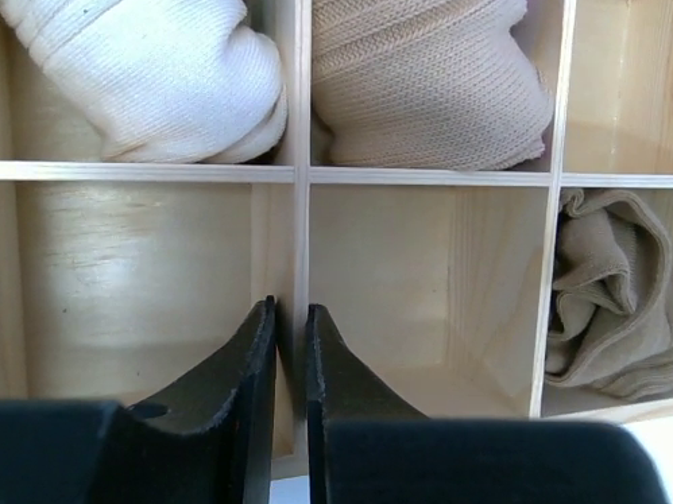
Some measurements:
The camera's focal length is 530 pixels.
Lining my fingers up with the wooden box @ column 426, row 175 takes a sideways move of 1.3 inches to the right.
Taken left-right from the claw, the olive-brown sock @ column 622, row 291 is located 3.9 inches to the right.
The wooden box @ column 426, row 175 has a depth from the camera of 5.4 inches.
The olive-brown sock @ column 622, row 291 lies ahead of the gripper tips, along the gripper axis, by 0.4 inches.
